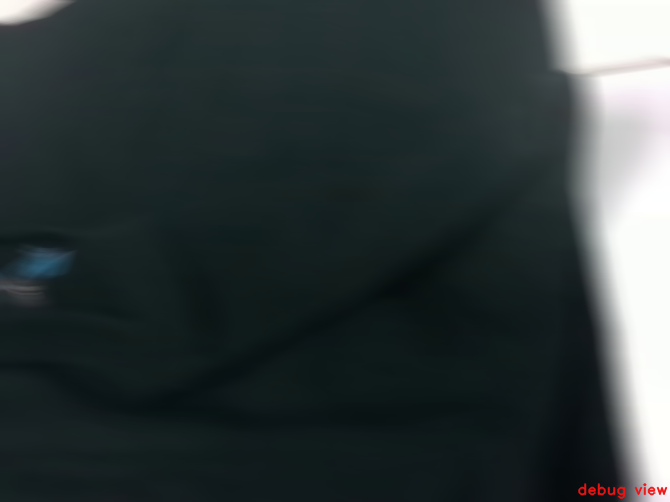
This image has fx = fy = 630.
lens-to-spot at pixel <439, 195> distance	11 inches.
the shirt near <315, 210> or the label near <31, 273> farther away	The label.
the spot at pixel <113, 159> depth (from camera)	15 inches.
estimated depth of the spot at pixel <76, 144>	16 inches.
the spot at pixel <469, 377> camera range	9 inches.
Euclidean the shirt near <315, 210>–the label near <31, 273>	7 inches.
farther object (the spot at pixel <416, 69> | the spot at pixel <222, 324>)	The spot at pixel <416, 69>.
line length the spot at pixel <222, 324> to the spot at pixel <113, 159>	6 inches.
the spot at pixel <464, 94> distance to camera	12 inches.
